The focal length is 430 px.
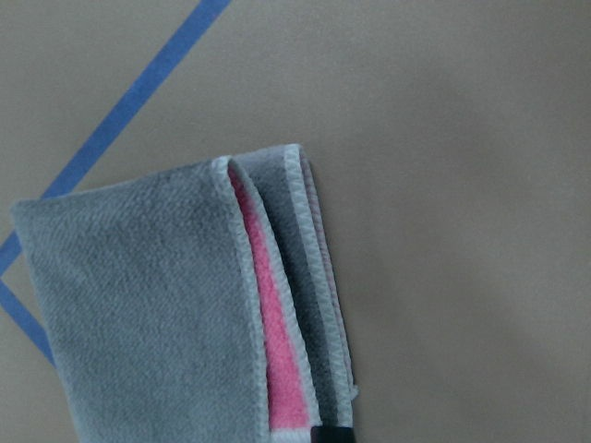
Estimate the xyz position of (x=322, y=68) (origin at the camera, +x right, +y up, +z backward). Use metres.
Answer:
(0.011, 0.063, -0.176)

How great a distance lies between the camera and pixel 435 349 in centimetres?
17.8

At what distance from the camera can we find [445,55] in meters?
0.167

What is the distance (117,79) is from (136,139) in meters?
0.028

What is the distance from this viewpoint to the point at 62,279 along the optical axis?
0.182 metres

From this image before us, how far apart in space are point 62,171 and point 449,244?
179 millimetres

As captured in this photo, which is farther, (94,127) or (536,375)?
(94,127)

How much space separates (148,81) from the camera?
0.191 m

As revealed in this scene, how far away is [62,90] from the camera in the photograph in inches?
7.84

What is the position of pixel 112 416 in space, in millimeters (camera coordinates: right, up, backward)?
(-83, -89, -192)

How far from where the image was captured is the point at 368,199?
7.00 inches

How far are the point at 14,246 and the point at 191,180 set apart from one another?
11.6 centimetres

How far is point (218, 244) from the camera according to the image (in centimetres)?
16.3

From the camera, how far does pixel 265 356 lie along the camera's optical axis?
0.551 feet

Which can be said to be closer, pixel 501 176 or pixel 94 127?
pixel 501 176

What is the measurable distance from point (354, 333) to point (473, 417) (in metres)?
0.060

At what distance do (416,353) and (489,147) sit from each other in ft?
0.295

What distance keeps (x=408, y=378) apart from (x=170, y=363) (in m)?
0.101

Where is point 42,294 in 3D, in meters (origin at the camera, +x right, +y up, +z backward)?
(-0.113, -0.033, -0.189)

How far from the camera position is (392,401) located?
0.602ft
